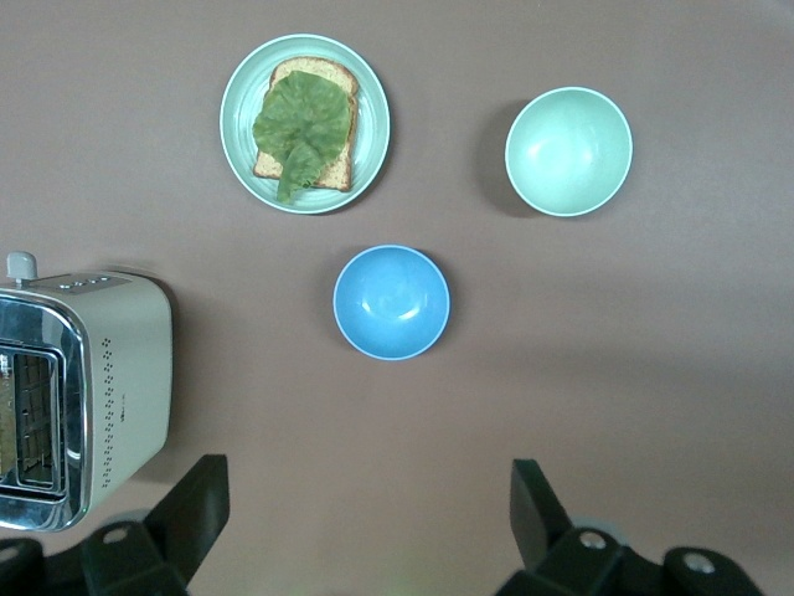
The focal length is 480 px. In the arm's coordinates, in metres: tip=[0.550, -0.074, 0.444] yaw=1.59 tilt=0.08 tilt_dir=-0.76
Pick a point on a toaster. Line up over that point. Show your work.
Toaster: pixel (82, 397)
Going straight down, the gripper lands at: (411, 303)
Gap right in the image ≈ -0.317 m
Gap up in the image ≈ -0.067 m
Image right, in the arm's axes = (cos(yaw), sin(yaw)) = (cos(1.59), sin(1.59)) = (-0.019, 1.000)
Image up, in the arm's axes = (-sin(yaw), cos(yaw)) = (-1.000, -0.019)
Move = gap right × image right + gap up × image up = -0.317 × (-0.019, 1.000) + (-0.067) × (-1.000, -0.019) = (0.073, -0.316) m
Target = tip + move = (0.550, -0.074) + (0.073, -0.316) = (0.623, -0.390) m
Length of the move = √(0.073² + (-0.316)²) = 0.324 m
Lined up to begin with (within 0.02 m)? 0.324 ≥ 0.02, so no
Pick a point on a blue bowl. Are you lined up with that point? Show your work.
Blue bowl: pixel (391, 302)
Going straight down, the gripper lands at: (411, 303)
Gap right in the image ≈ -0.026 m
Gap up in the image ≈ 0.001 m
Image right, in the arm's axes = (cos(yaw), sin(yaw)) = (cos(1.59), sin(1.59)) = (-0.019, 1.000)
Image up, in the arm's axes = (-sin(yaw), cos(yaw)) = (-1.000, -0.019)
Move = gap right × image right + gap up × image up = -0.026 × (-0.019, 1.000) + 0.001 × (-1.000, -0.019) = (-0.001, -0.026) m
Target = tip + move = (0.550, -0.074) + (-0.001, -0.026) = (0.549, -0.100) m
Length of the move = √((-0.001)² + (-0.026)²) = 0.026 m
Lined up (within 0.02 m)? 0.026 ≥ 0.02, so no
